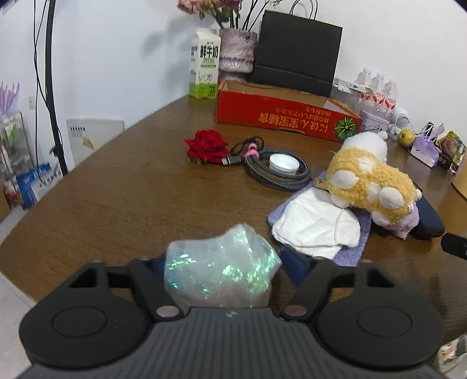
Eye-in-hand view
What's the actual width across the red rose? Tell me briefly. Maybe 5.1 cm.
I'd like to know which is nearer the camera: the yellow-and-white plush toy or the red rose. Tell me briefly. The yellow-and-white plush toy, I think.
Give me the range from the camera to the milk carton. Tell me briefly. Approximately 52.5 cm.
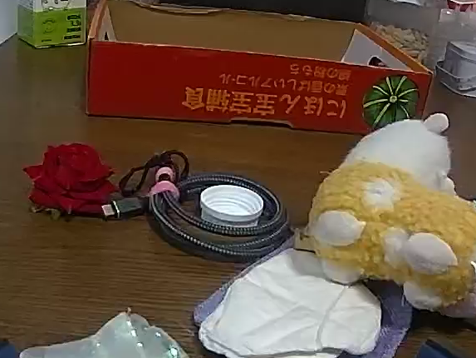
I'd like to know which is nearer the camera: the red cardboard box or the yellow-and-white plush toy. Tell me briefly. The yellow-and-white plush toy, I think.
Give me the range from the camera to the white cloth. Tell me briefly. Approximately 29.8 cm.
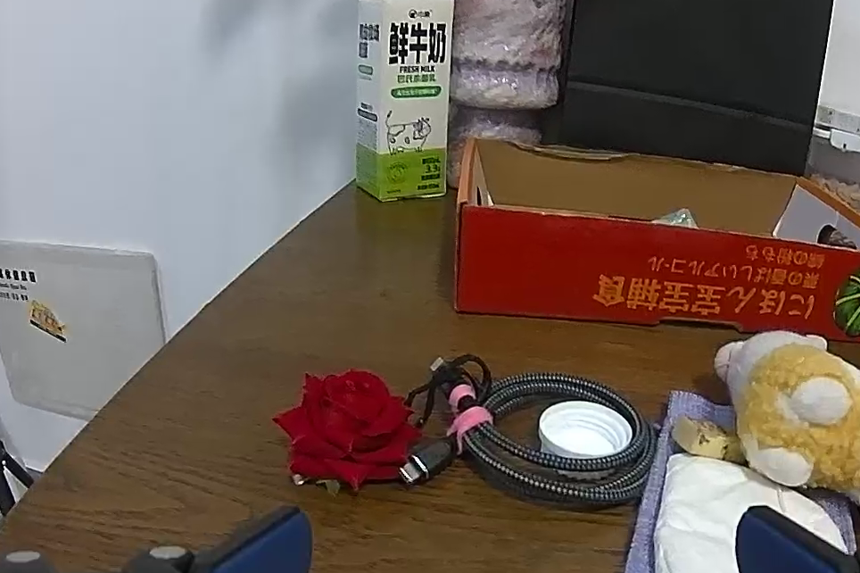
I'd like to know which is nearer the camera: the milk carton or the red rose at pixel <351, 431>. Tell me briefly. The red rose, I think.
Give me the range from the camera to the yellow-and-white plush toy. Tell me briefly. Approximately 25.0 cm.
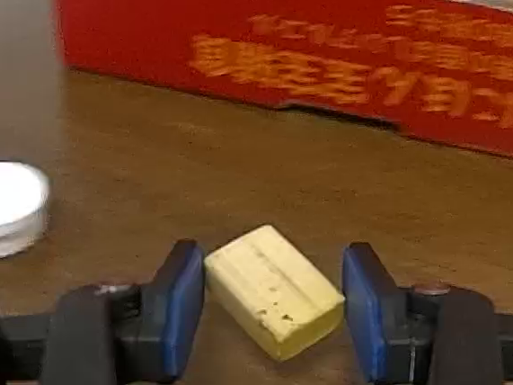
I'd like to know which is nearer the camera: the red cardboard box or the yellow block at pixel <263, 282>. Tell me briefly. The yellow block, I think.
